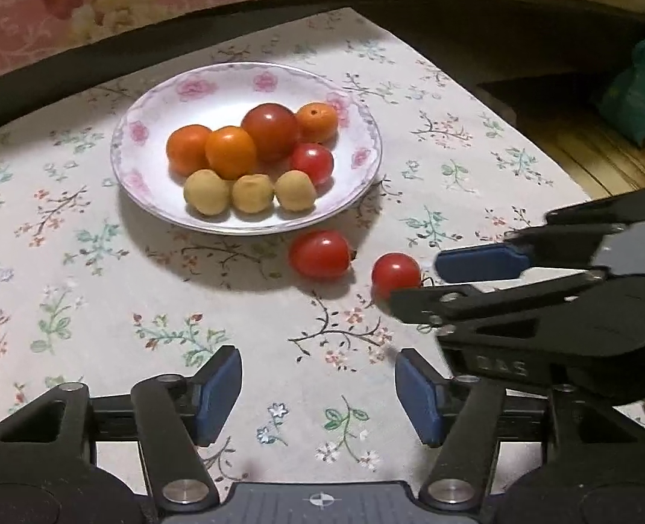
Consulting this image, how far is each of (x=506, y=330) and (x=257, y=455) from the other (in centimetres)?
13.4

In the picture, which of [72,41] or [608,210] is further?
[72,41]

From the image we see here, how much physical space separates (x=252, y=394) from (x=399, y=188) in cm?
18.5

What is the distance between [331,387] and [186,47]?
1.090 feet

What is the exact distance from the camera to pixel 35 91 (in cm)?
31.8

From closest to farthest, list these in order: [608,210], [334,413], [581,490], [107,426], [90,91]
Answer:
[581,490] → [107,426] → [608,210] → [334,413] → [90,91]

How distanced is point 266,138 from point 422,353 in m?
0.17

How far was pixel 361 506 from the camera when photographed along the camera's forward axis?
0.06 meters

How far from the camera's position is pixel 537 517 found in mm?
51

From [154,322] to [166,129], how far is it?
158mm

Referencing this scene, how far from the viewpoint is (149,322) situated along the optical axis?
23.9 centimetres

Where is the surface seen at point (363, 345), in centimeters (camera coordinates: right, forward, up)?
(2.3, 24.9, -4.7)

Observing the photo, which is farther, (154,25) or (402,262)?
(154,25)

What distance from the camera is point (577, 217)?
7.62 inches

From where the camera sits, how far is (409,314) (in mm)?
218

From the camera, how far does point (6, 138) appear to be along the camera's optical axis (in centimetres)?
30.6

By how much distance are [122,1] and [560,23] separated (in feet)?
2.46

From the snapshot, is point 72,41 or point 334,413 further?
point 72,41

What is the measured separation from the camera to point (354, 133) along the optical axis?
0.32 m

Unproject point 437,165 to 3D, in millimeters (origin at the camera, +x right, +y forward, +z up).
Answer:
(92, 348, 77)

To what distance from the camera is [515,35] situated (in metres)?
0.63

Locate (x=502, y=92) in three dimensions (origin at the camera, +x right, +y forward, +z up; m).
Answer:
(0.380, 0.846, 0.354)

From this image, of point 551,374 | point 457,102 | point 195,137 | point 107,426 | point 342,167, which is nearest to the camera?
point 107,426
